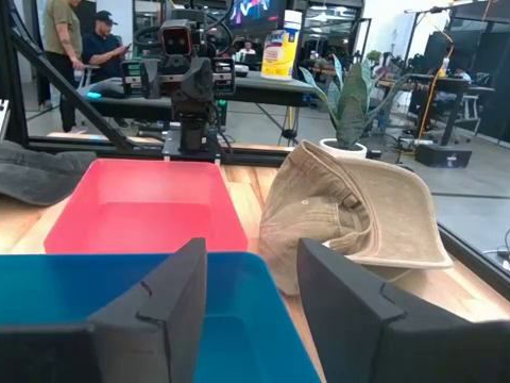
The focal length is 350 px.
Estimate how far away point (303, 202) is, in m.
0.451
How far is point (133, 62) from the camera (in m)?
0.552
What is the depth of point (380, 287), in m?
0.072
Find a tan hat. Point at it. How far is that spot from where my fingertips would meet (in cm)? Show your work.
Where the fingertips would meet: at (256, 252), depth ≈ 10.9 cm
Tan hat: at (351, 202), depth ≈ 44.0 cm
Ahead = object depth − fingertip depth = 44.0 − 10.9 = 33.1 cm
Right of the fingertips ≈ 15.4 cm
Down from the fingertips ≈ -0.7 cm
Distance = √(ahead² + right² + down²) = √(33.1² + 15.4² + (-0.7)²) = 36.5 cm
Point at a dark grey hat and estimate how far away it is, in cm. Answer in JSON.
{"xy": [32, 176], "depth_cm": 53.2}
